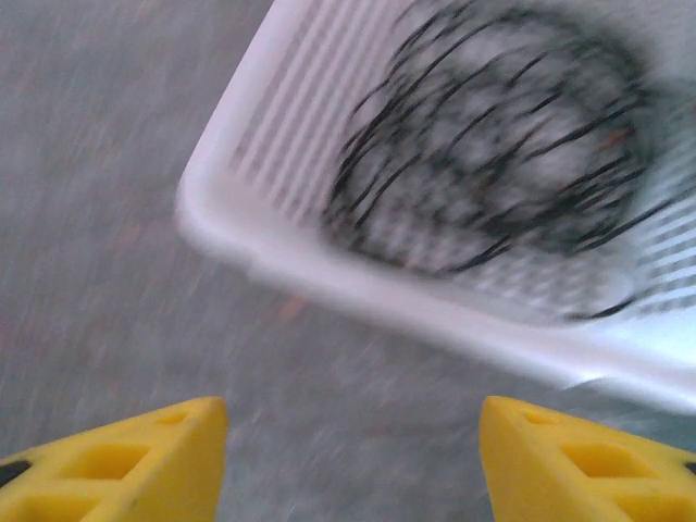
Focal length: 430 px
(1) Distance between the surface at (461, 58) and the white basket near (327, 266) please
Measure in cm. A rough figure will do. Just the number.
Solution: 22
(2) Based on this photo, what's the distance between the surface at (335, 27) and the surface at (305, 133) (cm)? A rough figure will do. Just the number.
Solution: 7
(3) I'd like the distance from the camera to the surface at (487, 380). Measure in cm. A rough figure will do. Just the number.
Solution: 25
